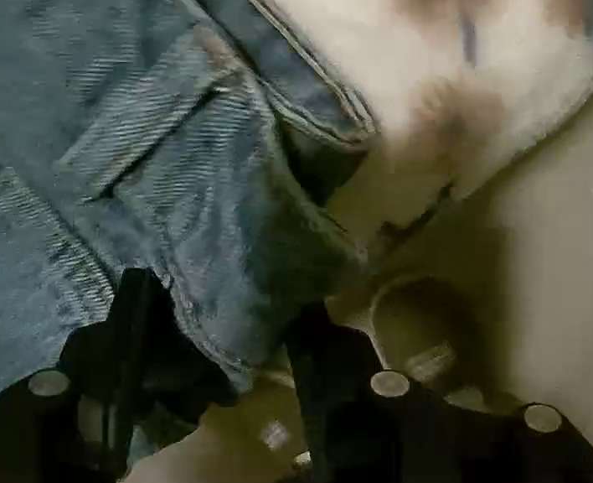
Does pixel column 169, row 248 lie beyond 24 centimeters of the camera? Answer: no
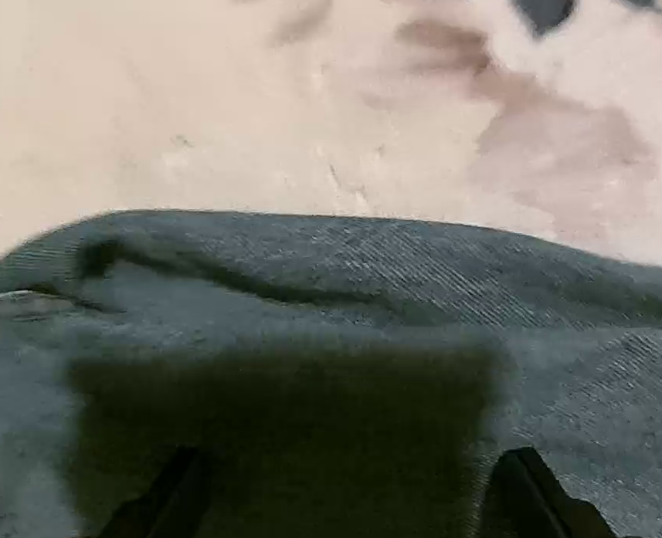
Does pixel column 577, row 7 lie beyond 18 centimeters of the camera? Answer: no
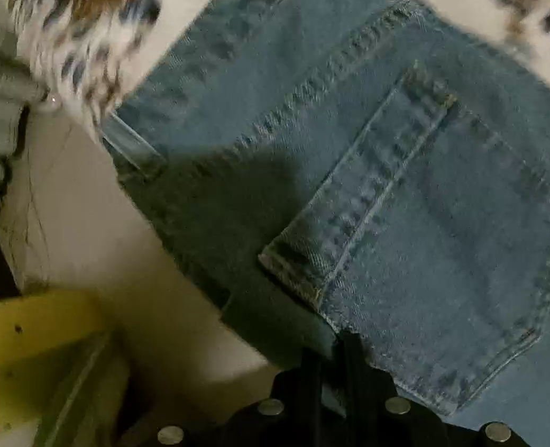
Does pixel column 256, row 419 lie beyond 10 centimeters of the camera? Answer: no
